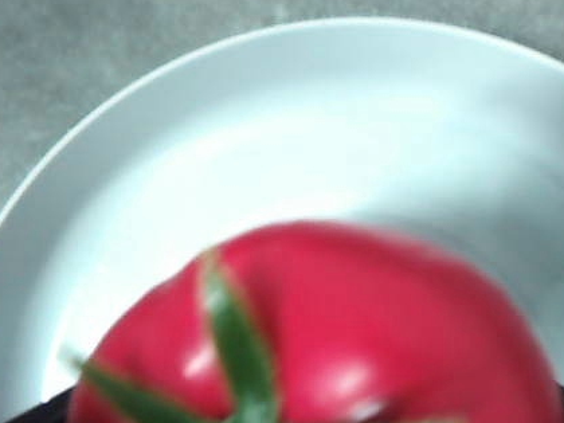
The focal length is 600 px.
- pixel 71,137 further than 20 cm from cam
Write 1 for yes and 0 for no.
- 0
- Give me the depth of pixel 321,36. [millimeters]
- 141 mm
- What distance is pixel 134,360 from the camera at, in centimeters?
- 8.3 cm
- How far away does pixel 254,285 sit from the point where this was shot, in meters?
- 0.081 m
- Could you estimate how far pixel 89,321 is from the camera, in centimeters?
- 15.1 cm
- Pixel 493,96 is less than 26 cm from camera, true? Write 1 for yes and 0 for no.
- 1
